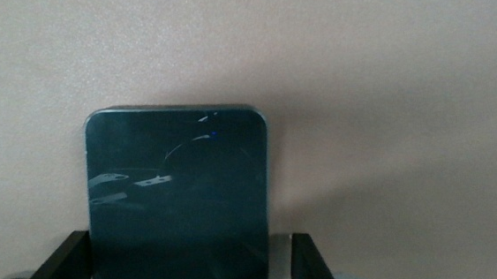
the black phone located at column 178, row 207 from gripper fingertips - 3.4 centimetres
